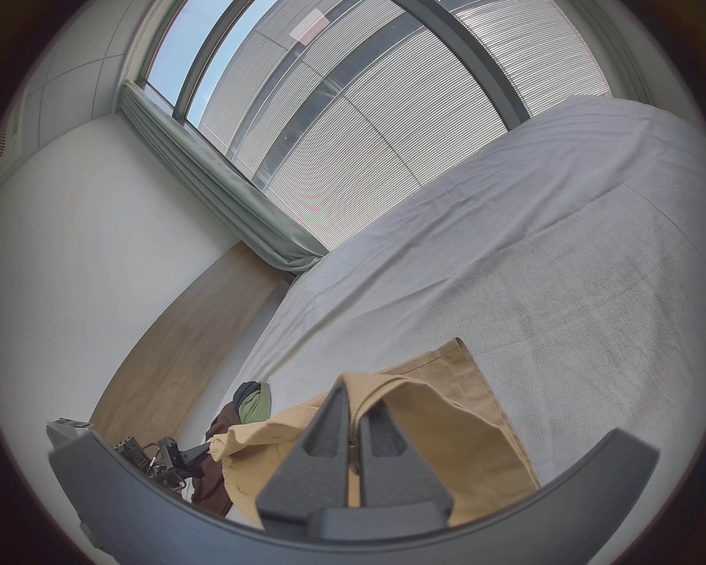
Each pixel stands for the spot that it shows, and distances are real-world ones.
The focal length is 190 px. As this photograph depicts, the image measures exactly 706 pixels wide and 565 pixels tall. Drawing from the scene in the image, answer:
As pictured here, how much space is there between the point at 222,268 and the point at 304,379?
3.170 feet

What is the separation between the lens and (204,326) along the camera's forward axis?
808mm

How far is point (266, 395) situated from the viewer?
43.6 centimetres

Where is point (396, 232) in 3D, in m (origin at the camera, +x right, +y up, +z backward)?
(0.147, 0.169, -0.620)

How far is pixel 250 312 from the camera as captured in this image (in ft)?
3.375

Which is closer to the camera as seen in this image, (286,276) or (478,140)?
(478,140)

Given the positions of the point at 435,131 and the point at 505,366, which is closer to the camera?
the point at 505,366

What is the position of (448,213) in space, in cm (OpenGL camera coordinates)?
(24.9, 18.1, -44.8)

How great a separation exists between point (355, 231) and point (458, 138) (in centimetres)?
78.3

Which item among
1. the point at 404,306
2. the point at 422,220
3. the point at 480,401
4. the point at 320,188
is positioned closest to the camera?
the point at 480,401

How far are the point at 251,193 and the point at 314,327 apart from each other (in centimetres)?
97.7

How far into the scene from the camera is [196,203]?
3.477 feet

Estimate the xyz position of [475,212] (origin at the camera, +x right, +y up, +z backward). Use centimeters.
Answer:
(27.0, 15.4, -36.0)

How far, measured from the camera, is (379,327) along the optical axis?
0.341 metres

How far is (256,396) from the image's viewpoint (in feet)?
1.406

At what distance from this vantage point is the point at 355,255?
2.514ft

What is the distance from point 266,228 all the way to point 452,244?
43.04 inches

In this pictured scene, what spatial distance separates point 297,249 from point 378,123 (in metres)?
0.862

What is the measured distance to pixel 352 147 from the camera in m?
0.868

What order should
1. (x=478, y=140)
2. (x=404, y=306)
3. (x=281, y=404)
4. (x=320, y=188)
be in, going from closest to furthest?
1. (x=404, y=306)
2. (x=281, y=404)
3. (x=478, y=140)
4. (x=320, y=188)

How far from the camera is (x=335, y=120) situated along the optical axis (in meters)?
0.788

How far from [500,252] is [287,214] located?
1210mm

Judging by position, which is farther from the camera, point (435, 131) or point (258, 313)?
point (258, 313)
